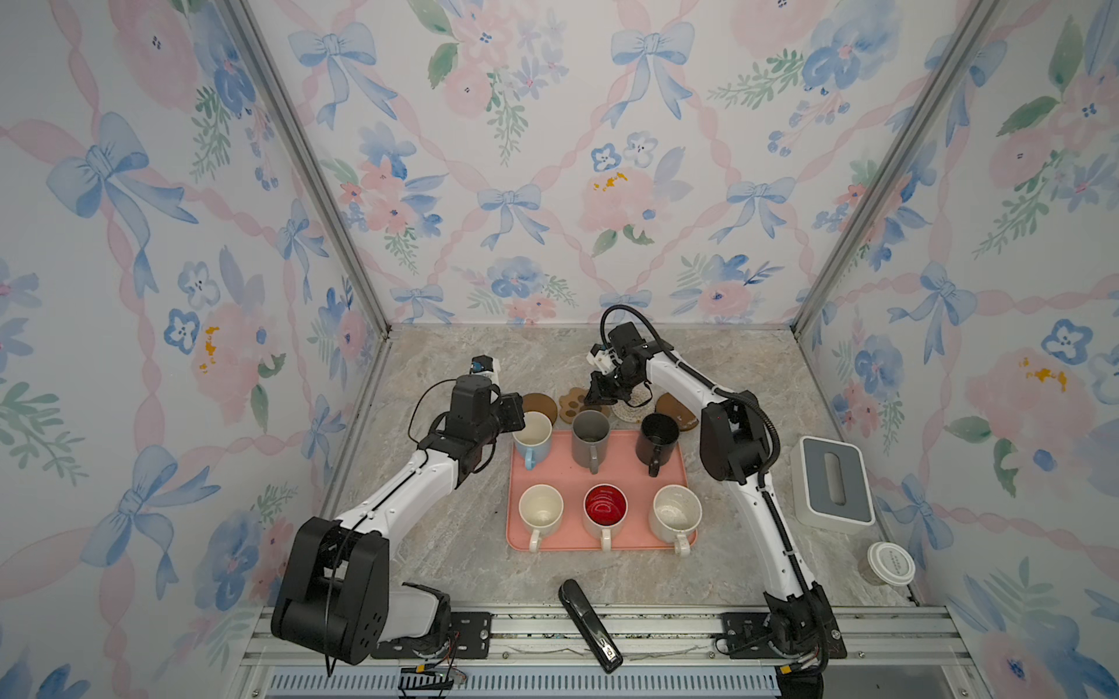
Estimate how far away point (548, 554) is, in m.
0.84
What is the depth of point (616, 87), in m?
0.81
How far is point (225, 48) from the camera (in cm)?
69.4
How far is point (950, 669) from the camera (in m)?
0.73
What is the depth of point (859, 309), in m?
1.03
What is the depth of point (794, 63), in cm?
78.0
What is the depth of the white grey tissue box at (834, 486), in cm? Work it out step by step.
Edge pixels: (834, 440), (834, 531)
Physical size: about 19.3 cm
Apparent size = 531 - 440 = 91 px
Focal length: about 440 px
Depth = focal length * physical size / apparent size = 440 * 19.3 / 91 = 93.3 cm
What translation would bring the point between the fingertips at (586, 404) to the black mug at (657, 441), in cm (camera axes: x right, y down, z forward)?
15.4, 7.5, -9.0
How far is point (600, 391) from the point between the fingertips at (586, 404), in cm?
10.9
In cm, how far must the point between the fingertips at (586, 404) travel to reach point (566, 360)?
15.4
